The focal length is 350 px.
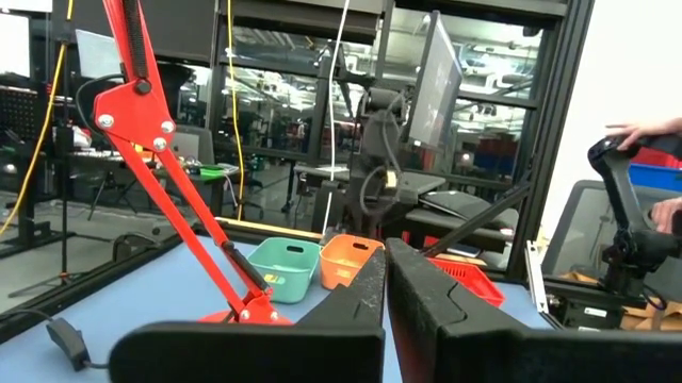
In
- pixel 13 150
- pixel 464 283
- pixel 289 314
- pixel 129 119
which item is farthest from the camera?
pixel 13 150

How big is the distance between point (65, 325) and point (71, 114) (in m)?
2.135

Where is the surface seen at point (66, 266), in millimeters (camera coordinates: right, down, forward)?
(-1763, 456, 2168)

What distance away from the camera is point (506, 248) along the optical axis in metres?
1.006

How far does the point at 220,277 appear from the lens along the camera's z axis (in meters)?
0.328

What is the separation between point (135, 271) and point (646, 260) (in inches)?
38.99

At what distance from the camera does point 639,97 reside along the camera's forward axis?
2090 millimetres

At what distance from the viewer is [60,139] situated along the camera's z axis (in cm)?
194.4

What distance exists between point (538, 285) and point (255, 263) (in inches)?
21.55

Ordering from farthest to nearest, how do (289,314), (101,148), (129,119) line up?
(101,148) → (289,314) → (129,119)

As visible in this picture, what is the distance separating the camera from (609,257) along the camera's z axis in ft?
2.540

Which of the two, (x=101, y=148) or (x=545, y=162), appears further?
(x=101, y=148)

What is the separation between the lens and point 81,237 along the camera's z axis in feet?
8.786

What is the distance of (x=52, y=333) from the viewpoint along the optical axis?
35.0 cm

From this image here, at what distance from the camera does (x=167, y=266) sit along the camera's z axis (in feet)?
1.949

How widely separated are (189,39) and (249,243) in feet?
8.664

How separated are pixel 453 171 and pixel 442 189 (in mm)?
1884

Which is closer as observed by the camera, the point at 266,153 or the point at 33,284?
the point at 33,284

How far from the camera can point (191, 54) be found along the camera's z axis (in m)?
2.795

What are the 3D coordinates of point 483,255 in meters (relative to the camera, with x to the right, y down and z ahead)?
(0.408, 0.179, 1.009)

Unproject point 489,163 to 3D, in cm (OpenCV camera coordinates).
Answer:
(136.8, -29.8, 323.7)

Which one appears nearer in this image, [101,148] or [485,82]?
[101,148]

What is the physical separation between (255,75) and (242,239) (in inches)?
112.81
